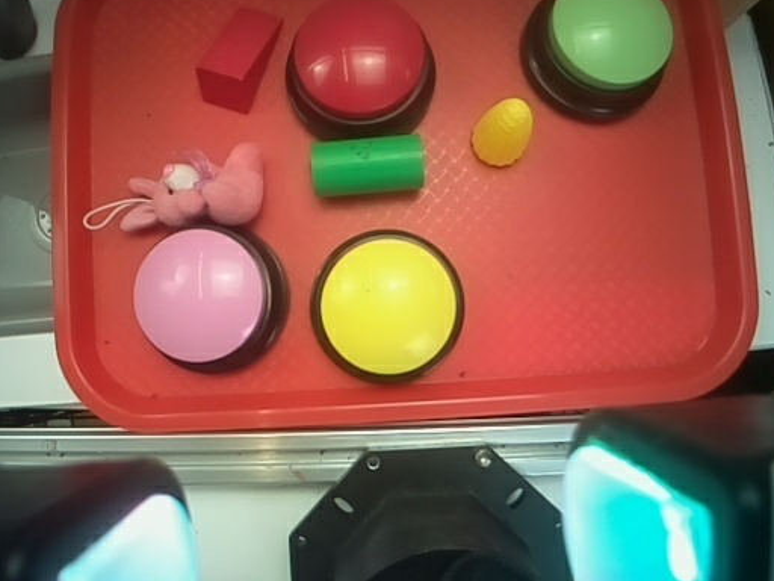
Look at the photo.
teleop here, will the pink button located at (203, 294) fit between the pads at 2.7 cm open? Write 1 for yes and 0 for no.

0

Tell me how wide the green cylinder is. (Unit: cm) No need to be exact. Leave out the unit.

3

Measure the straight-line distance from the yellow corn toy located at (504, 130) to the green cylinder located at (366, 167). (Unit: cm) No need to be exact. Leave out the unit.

8

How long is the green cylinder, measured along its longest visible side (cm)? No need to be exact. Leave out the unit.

6

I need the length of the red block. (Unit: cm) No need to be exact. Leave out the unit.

6

